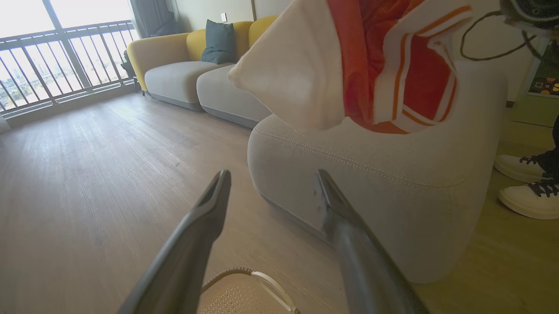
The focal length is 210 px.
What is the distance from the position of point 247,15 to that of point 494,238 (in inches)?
92.38

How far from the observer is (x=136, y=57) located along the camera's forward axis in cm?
228.3

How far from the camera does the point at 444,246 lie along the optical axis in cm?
36.2

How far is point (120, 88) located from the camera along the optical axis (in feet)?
9.601

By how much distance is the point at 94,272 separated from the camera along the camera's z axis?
2.112 feet

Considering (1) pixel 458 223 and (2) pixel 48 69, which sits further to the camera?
(2) pixel 48 69

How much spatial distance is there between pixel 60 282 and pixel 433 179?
3.410ft

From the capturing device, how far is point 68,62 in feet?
8.356

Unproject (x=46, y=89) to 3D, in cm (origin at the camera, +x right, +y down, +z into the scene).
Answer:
(-279.9, -74.5, 244.4)

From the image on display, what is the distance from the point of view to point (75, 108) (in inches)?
103.46

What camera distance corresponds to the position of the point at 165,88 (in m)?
1.986

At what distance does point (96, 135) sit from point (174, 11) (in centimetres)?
213.6

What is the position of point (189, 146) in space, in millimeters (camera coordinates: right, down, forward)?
(-546, -26, 1318)

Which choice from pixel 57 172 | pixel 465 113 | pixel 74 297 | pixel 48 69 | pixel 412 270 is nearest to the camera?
pixel 412 270

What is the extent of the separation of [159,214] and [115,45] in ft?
10.234

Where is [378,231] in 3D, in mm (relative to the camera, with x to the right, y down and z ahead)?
(196, 158, 416)

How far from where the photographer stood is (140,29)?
9.199 feet

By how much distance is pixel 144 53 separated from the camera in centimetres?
229.8

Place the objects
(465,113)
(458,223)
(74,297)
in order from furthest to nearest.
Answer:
(74,297) > (465,113) > (458,223)

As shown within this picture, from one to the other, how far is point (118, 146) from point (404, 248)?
1.701 metres

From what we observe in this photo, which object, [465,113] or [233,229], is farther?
[233,229]

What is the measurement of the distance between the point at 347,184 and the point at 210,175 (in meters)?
0.764
